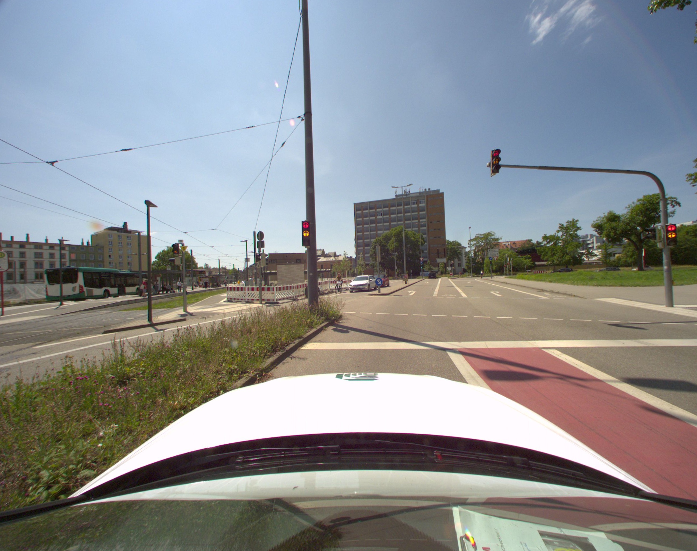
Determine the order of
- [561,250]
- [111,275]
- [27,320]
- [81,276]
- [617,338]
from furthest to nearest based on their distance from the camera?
[561,250] > [111,275] > [81,276] > [27,320] > [617,338]

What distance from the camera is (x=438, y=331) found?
6913 mm

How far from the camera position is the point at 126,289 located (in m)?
29.9

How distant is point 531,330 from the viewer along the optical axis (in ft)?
22.2

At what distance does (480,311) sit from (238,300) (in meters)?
14.8

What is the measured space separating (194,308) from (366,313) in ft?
36.5

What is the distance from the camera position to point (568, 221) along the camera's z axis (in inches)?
3036

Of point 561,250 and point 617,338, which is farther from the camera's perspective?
point 561,250

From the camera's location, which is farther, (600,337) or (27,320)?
(27,320)

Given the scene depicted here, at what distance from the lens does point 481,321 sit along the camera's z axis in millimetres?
8227

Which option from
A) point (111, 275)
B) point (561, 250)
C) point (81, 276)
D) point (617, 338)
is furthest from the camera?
point (561, 250)

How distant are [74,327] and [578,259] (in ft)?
323

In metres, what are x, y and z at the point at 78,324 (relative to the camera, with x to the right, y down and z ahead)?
(-11.43, 2.09, 10.87)

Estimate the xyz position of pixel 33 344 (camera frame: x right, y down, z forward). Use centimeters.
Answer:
(-880, 192, 718)

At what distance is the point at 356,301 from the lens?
14.9m

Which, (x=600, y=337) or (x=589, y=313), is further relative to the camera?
(x=589, y=313)

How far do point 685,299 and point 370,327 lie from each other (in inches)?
587

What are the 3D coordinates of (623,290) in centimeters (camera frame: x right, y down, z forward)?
(1627, 99, 1571)

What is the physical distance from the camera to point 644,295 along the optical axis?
43.8 ft

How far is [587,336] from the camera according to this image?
6.10m

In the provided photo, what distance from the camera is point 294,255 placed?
63.7 m

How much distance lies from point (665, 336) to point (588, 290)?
46.2 feet

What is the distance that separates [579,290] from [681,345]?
1432 cm
